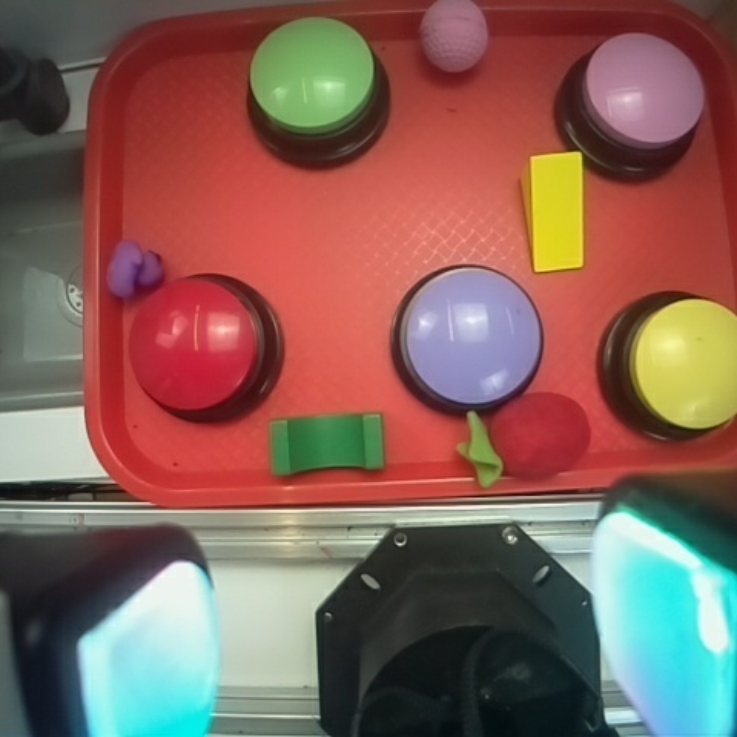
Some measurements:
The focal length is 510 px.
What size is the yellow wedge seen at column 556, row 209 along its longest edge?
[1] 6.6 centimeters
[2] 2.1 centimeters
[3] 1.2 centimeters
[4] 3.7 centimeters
[1]
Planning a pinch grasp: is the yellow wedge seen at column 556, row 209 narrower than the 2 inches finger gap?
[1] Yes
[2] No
[1]
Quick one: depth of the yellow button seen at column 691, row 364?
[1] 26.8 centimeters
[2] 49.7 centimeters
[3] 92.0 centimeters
[1]
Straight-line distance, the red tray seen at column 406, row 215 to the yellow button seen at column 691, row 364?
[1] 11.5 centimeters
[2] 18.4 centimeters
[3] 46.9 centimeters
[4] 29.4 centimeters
[2]
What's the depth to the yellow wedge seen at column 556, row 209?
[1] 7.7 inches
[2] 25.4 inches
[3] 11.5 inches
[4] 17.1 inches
[3]
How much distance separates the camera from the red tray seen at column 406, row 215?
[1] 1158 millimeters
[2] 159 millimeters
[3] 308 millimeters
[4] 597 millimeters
[3]
